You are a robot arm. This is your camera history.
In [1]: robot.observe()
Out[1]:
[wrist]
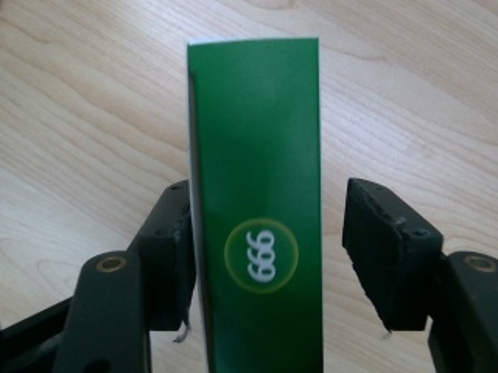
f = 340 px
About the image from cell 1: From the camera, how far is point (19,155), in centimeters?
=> approximately 21.1 cm
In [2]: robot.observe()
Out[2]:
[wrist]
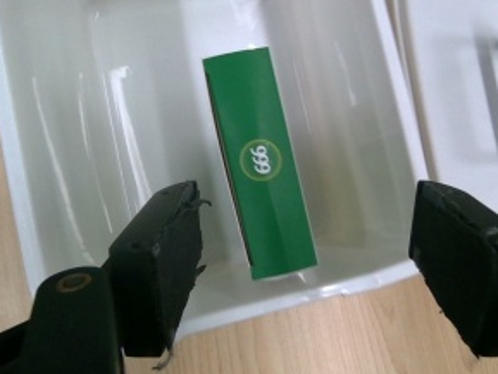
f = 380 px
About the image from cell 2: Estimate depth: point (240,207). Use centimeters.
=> approximately 14.8 cm
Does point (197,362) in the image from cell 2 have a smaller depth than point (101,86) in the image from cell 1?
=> nope
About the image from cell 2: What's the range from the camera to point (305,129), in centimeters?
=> approximately 29.8 cm
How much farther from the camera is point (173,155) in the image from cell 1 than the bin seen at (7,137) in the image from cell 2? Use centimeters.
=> 5.2 cm
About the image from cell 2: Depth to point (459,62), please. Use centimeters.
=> approximately 28.5 cm
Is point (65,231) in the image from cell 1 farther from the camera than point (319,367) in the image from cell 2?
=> nope
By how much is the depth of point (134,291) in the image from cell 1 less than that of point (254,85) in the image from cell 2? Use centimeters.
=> 9.0 cm
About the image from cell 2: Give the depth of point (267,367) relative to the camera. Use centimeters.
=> approximately 28.2 cm
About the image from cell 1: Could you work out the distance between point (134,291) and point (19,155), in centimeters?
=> approximately 19.8 cm
